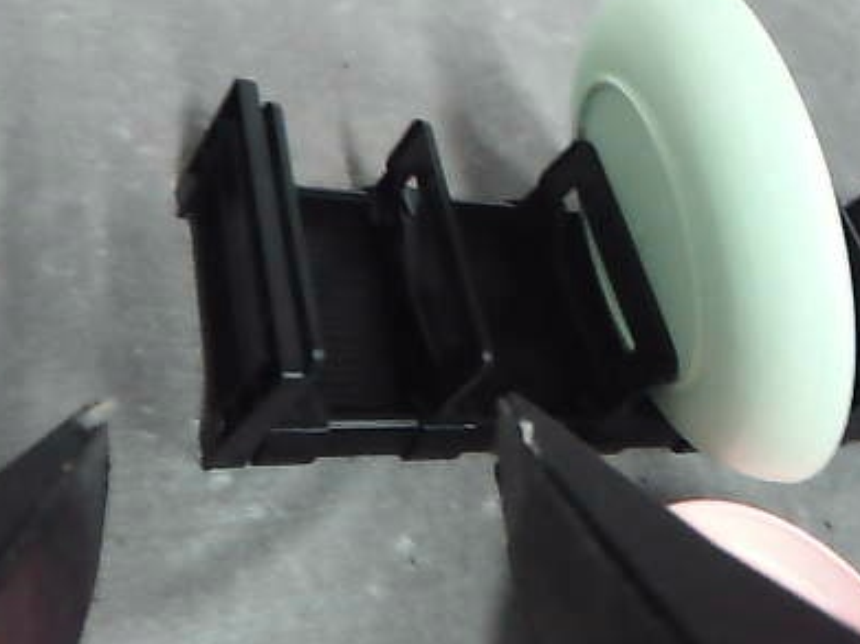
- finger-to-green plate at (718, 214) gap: 22.3 centimetres
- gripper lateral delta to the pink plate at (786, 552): 19.5 centimetres right
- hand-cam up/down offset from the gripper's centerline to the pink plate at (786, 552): 21.1 centimetres down
